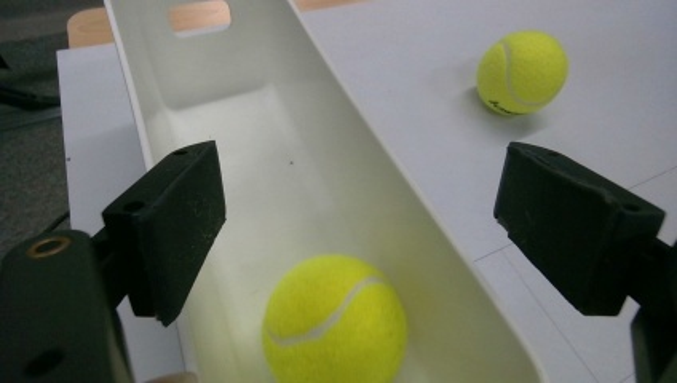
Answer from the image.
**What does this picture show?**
A robot gripper is above a long, pale plastic bin with a yellow tennis ball inside, and another tennis ball sits on the white table beside it.

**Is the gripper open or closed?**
The gripper is open.

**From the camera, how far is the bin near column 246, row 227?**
22.2 cm

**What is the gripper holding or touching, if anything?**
The gripper isn't holding anything.

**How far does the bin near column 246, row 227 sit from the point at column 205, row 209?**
13.5 cm

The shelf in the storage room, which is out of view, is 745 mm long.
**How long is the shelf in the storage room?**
745 mm

